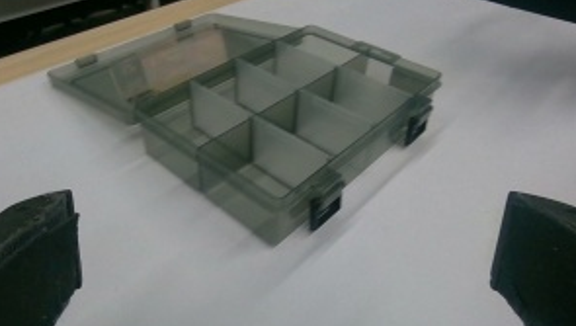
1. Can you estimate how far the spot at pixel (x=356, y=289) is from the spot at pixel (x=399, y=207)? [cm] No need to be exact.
~7 centimetres
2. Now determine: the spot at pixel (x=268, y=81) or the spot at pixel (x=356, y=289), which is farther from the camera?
the spot at pixel (x=268, y=81)
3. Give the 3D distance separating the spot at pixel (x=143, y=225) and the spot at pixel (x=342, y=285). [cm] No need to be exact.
~12 centimetres
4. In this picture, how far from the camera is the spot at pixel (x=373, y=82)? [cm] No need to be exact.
~32 centimetres
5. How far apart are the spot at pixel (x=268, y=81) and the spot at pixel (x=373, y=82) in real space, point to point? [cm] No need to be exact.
~8 centimetres
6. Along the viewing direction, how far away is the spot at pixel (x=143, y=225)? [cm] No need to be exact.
~25 centimetres
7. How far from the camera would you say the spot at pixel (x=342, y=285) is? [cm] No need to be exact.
~24 centimetres
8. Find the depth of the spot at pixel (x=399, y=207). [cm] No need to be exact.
~29 centimetres
